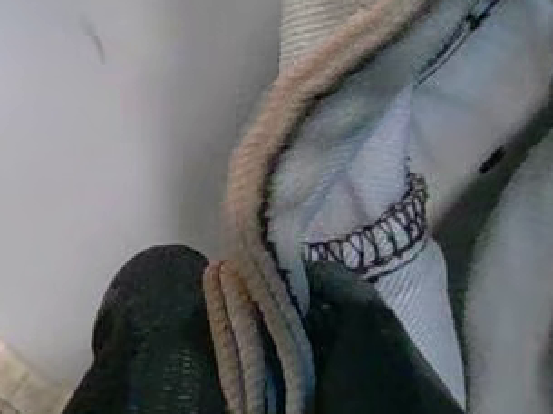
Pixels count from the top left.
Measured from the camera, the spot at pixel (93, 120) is 23 cm away.
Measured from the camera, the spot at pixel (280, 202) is 7 cm away.
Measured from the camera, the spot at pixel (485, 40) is 17 cm away.
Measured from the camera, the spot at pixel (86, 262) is 19 cm away.
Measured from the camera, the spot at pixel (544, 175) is 13 cm away.
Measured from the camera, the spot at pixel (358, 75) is 6 cm away.
